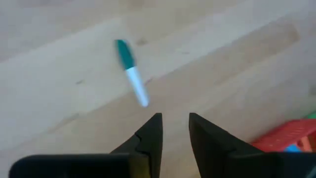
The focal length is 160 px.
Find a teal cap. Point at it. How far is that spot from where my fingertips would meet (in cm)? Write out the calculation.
Where the fingertips would meet: pixel (174, 118), depth ≈ 11.0 cm
Teal cap: pixel (125, 53), depth ≈ 21.4 cm
Ahead = object depth - fingertip depth = 21.4 - 11.0 = 10.4 cm
Right of the fingertips ≈ -5.5 cm
Down from the fingertips ≈ -6.8 cm
Total distance = sqrt(ahead^2 + right^2 + down^2) = sqrt(10.4^2 + (-5.5)^2 + (-6.8)^2) = 13.6 cm
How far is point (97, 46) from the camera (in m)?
0.208
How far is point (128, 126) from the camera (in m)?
0.215
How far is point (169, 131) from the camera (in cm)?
22.5
